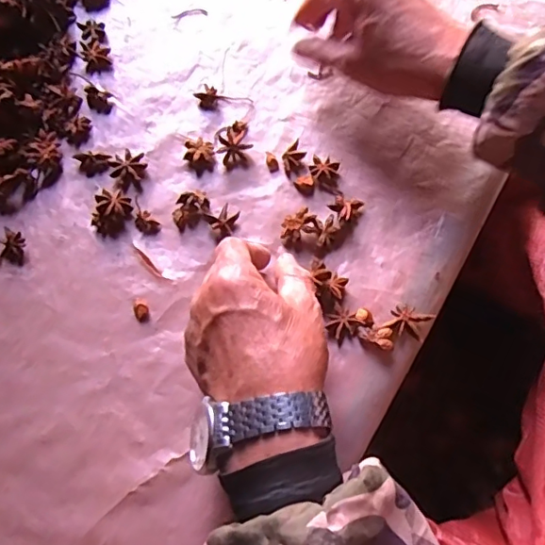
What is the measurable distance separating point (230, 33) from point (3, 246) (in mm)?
270

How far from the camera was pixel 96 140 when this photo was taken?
446mm

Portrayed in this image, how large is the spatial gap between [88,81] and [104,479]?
1.057ft

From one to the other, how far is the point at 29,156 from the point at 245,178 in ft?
0.554

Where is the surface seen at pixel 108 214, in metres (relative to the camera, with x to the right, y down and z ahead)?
(-0.122, -0.043, 0.404)

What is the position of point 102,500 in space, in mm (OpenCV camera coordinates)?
(-106, 142, 336)

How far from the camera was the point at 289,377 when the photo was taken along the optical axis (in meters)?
0.282

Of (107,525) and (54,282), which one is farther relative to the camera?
(54,282)

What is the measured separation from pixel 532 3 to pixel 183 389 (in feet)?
1.501

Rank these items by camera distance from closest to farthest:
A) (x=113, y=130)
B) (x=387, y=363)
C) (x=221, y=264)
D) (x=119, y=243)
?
(x=221, y=264) < (x=387, y=363) < (x=119, y=243) < (x=113, y=130)

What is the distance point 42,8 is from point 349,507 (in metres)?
0.466

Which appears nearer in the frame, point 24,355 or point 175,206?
point 24,355

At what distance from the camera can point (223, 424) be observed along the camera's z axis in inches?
11.22

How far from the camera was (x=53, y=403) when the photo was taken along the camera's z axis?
362mm

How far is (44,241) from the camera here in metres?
0.407

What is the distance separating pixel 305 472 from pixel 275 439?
2.1 cm

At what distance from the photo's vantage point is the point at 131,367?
1.213 ft

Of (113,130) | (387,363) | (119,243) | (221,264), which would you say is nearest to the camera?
(221,264)

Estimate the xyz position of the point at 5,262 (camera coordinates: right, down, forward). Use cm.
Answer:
(-19.8, -0.7, 40.0)

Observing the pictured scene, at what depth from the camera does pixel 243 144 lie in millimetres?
434

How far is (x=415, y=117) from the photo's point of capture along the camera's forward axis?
0.446 meters

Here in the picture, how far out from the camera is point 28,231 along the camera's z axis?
410 millimetres

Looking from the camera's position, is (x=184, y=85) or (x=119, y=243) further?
(x=184, y=85)
